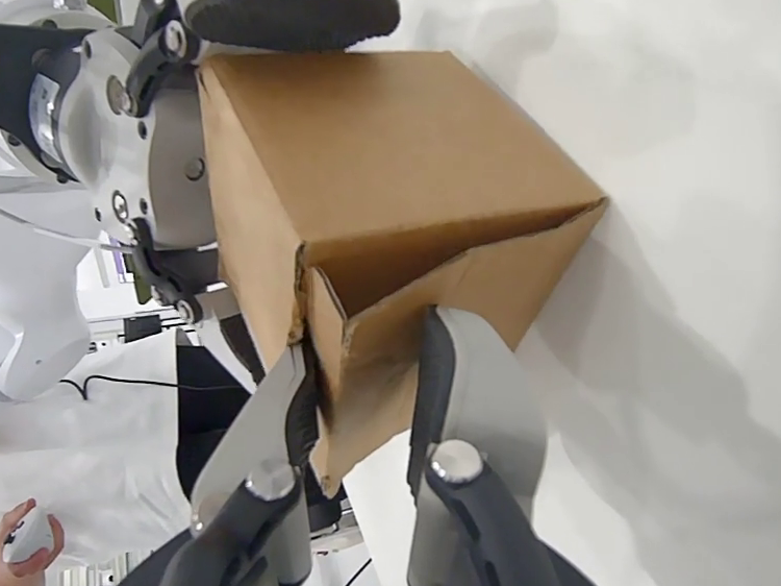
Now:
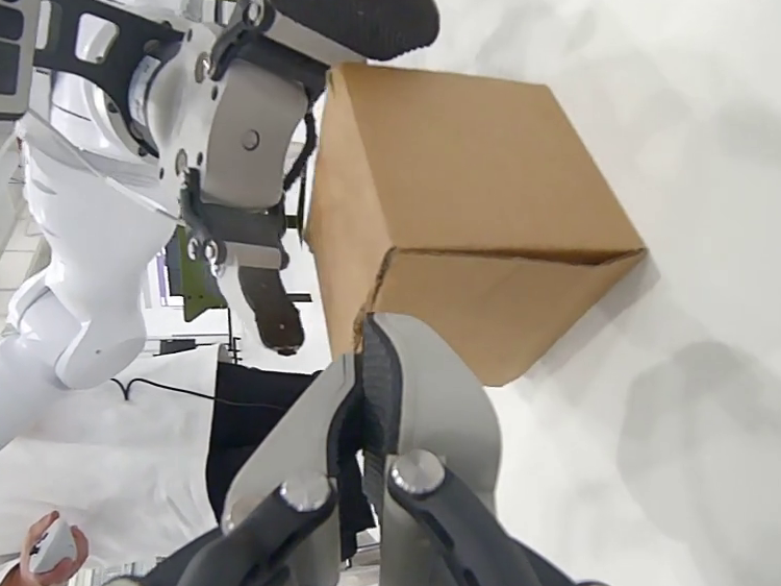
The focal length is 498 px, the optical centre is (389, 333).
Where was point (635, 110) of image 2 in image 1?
[582, 72]
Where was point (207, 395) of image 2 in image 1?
[170, 383]
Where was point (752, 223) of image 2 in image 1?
[728, 217]
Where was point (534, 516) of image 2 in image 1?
hidden
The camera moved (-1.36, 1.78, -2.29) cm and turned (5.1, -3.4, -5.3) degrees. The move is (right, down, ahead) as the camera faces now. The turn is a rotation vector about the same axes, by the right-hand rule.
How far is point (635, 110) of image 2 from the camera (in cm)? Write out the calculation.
Same point in image 1: (582, 72)
Lens distortion: small
With the camera's turn undone = (582, 72) rotated by (-5.1, 3.4, 5.3) degrees = (629, 140)
Shift in y = 140 - 110 = 30 px
Pixels from centre = 140 - 333 = -193 px
Depth = (focal length * move down - pixels from centre * move ahead) / shift = (498 * 1.78 - (-193) * (-2.29)) / 30 = (886.44 - 441.97) / 30 = 444.47 / 30 = 14.8 cm
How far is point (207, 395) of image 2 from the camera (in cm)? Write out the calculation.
Same point in image 1: (170, 383)
Lens distortion: small
With the camera's turn undone = (170, 383) rotated by (-5.1, 3.4, 5.3) degrees = (197, 408)
Shift in y = 408 - 395 = 13 px
Pixels from centre = 408 - 333 = 75 px
Depth = (focal length * move down - pixels from centre * move ahead) / shift = (498 * 1.78 - 75 * (-2.29)) / 13 = (886.44 - (-171.75)) / 13 = 1058.19 / 13 = 81.4 cm
